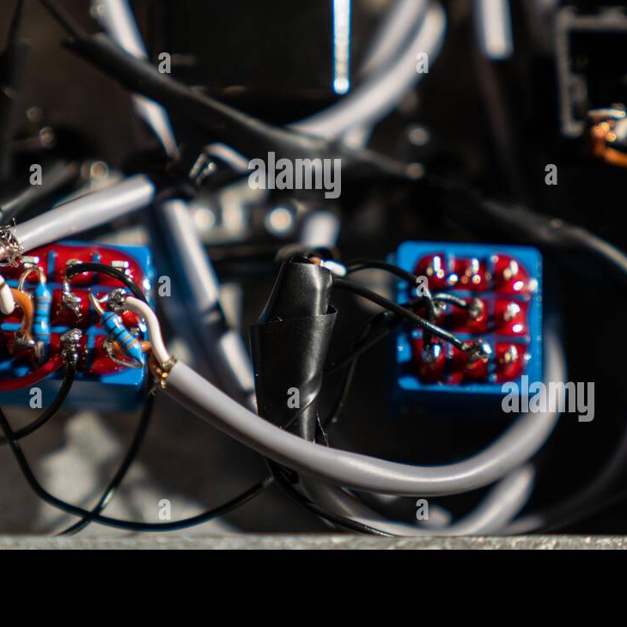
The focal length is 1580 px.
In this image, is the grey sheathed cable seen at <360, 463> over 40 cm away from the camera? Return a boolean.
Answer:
False
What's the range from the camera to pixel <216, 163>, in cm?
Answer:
20.7 cm.
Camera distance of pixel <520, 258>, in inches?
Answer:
8.0 in.
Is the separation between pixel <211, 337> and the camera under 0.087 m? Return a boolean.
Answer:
False
